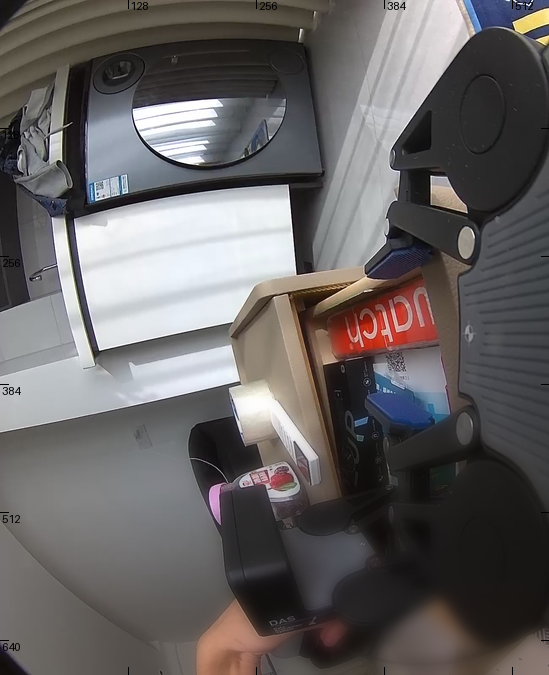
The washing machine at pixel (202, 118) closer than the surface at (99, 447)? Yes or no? yes
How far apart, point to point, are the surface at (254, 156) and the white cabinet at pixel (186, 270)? 0.427 m or so.
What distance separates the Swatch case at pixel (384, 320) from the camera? 0.286 m, roughly.
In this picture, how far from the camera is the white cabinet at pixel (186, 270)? I'd say 0.948 m.
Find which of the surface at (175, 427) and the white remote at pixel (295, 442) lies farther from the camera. The surface at (175, 427) is deeper.
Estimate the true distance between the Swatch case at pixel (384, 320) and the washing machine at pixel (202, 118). Just about 0.905 m.
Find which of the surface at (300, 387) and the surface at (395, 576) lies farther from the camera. Farther: the surface at (300, 387)
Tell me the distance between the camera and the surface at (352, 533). About 0.188 m.
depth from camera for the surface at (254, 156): It's about 0.871 m away.
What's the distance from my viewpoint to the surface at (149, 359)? 1.084 m or so.
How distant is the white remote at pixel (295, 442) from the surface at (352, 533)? Around 0.134 m.
